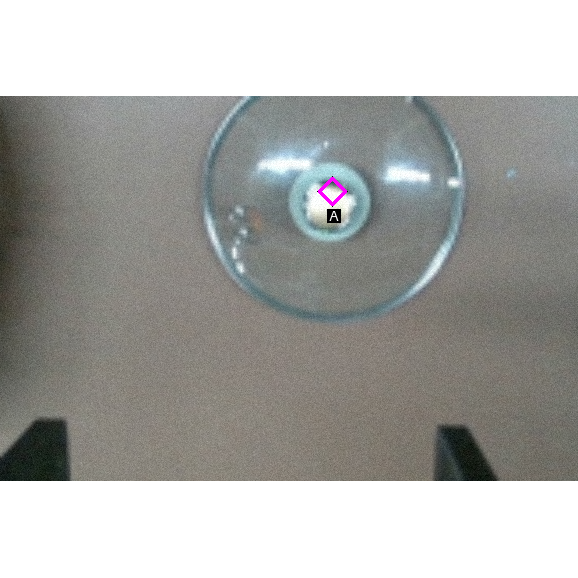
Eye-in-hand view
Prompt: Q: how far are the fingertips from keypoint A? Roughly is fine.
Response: That's about 38cm.

